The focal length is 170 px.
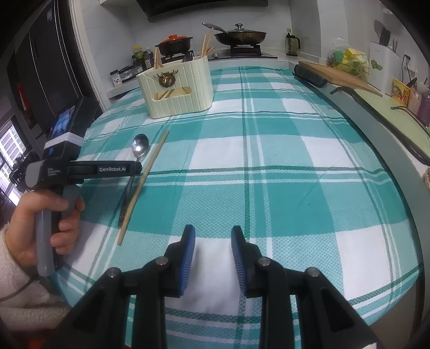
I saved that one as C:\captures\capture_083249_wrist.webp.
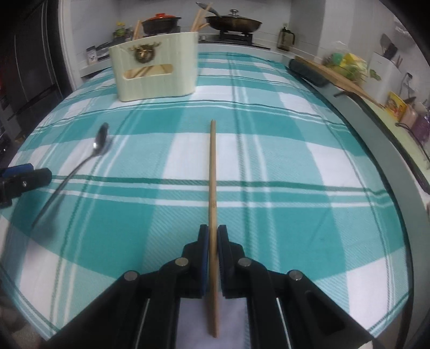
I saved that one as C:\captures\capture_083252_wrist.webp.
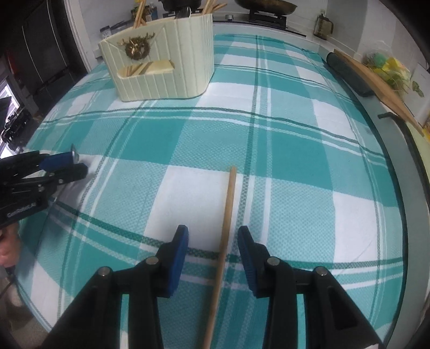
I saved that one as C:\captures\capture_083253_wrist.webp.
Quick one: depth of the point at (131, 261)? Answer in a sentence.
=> The point at (131, 261) lies at roughly 0.122 metres from the camera.
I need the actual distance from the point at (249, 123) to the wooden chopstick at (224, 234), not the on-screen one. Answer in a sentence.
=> The direct distance between the point at (249, 123) and the wooden chopstick at (224, 234) works out to 0.135 metres.
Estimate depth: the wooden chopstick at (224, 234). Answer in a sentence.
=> The wooden chopstick at (224, 234) has a depth from the camera of 0.132 metres.
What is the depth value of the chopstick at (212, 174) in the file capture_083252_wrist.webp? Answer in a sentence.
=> The chopstick at (212, 174) in the file capture_083252_wrist.webp sits 0.160 metres from the camera.
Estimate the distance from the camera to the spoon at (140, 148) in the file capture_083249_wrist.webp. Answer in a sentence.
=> The picture puts the spoon at (140, 148) in the file capture_083249_wrist.webp at a depth of 0.268 metres.
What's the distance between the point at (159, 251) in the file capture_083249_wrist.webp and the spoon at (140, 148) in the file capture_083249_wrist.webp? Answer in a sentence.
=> The point at (159, 251) in the file capture_083249_wrist.webp and the spoon at (140, 148) in the file capture_083249_wrist.webp are 0.191 metres apart.
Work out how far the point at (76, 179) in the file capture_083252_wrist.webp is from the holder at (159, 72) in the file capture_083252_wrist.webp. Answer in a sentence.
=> In the real scene, the point at (76, 179) in the file capture_083252_wrist.webp and the holder at (159, 72) in the file capture_083252_wrist.webp are separated by 0.221 metres, point to point.
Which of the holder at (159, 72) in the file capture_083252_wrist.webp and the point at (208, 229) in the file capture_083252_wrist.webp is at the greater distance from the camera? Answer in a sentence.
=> In terms of distance to the camera, between the holder at (159, 72) in the file capture_083252_wrist.webp and the point at (208, 229) in the file capture_083252_wrist.webp the larger belongs to the holder at (159, 72) in the file capture_083252_wrist.webp.
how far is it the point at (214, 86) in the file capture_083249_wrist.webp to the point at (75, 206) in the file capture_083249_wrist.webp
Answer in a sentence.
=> The real-world distance between the point at (214, 86) in the file capture_083249_wrist.webp and the point at (75, 206) in the file capture_083249_wrist.webp is approximately 0.513 metres.
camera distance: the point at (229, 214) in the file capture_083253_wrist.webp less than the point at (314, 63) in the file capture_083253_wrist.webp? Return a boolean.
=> True
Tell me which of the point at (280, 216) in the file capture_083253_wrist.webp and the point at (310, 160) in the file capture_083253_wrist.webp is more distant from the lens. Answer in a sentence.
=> Depth comparison of the point at (280, 216) in the file capture_083253_wrist.webp and the point at (310, 160) in the file capture_083253_wrist.webp: the farther is the point at (310, 160) in the file capture_083253_wrist.webp.
